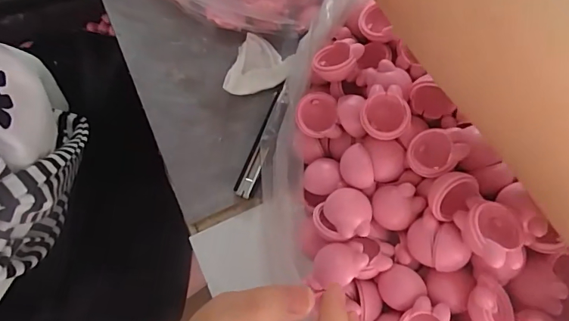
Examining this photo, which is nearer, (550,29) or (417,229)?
(550,29)

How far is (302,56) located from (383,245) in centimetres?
14.5

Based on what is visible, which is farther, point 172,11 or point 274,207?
point 172,11

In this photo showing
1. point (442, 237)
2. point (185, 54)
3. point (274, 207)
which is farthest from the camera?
point (185, 54)

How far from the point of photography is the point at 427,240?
0.25 m

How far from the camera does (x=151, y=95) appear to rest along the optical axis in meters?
0.34

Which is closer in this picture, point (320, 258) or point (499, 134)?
point (499, 134)

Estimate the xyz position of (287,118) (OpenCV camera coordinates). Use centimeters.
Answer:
(0.2, -3.0, 31.2)

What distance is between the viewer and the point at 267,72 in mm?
335

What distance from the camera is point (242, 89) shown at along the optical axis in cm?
33.1

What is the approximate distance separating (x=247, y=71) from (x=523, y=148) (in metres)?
0.20

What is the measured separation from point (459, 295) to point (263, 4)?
0.24 metres

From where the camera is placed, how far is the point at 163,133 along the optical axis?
0.33 m

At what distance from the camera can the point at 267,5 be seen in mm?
324

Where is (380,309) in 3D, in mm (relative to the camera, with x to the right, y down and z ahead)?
(60, 92, 270)

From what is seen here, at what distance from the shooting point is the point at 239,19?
328 mm

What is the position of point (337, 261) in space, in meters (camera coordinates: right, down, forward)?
(0.032, 0.060, 0.260)

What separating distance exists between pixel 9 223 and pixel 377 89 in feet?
0.77

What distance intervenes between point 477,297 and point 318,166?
0.12 meters

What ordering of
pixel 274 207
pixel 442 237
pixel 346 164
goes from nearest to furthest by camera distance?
pixel 442 237, pixel 346 164, pixel 274 207

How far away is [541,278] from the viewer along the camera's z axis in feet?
0.80

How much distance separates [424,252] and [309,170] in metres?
0.09

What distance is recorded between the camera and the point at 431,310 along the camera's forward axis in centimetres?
24.6
